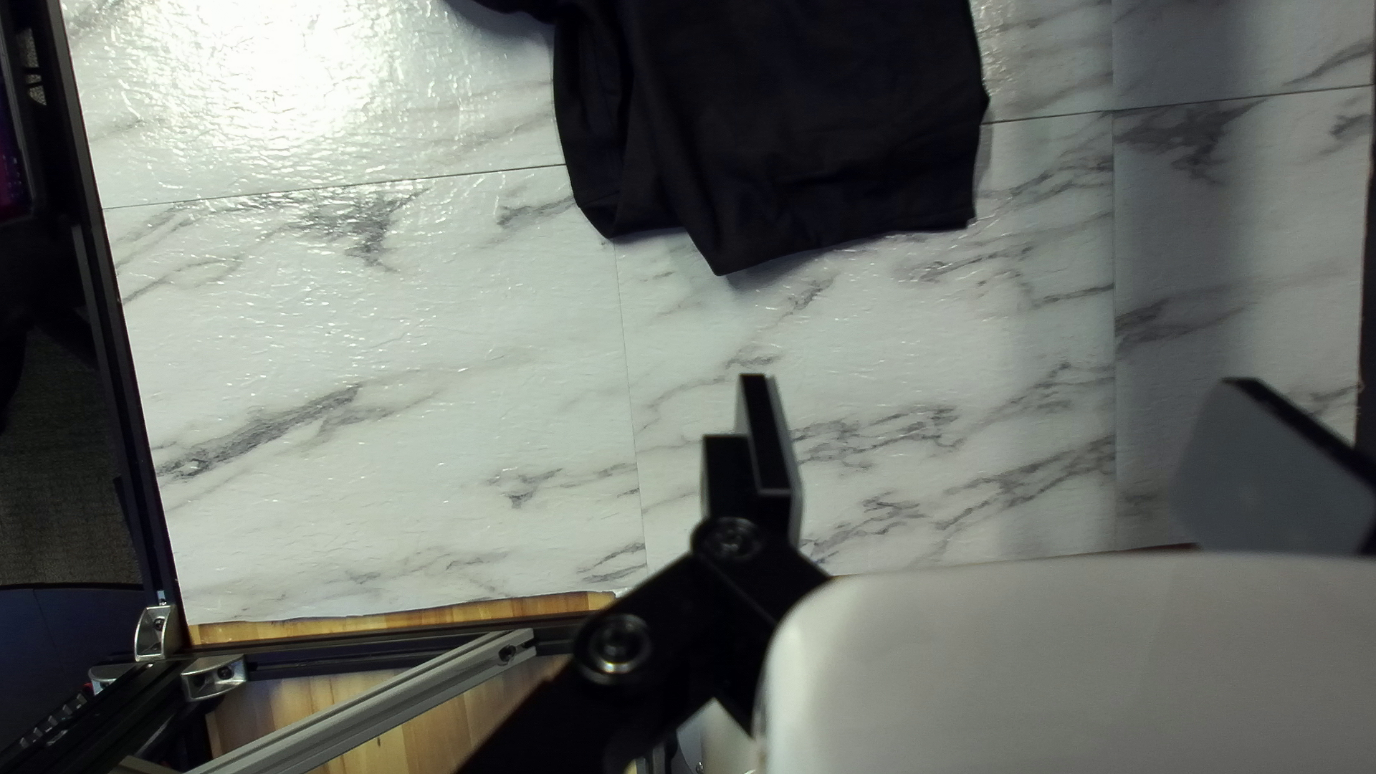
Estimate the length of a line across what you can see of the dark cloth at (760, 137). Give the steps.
Physical span: about 24.7 cm
Edge pixels: (560, 137), (977, 137)
Apparent span = 977 - 560 = 417 px
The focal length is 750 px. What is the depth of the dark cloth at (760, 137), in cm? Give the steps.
Distance from the camera = focal length * physical span / apparent span = 750 * 24.7 / 417 = 44.4 cm
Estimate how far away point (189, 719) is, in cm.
48.7
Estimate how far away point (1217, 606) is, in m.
0.07
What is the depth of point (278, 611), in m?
0.50
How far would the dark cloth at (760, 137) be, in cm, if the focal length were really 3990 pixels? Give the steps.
Distance from the camera = focal length * physical span / apparent span = 3990 * 24.7 / 417 = 236.3 cm
